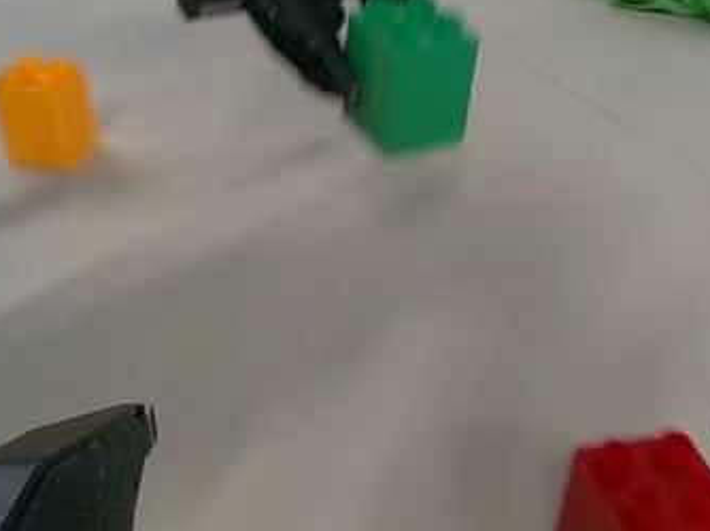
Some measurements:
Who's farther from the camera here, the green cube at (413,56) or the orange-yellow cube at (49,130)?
the orange-yellow cube

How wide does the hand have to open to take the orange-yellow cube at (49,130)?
~4 cm

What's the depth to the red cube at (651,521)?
~19 cm

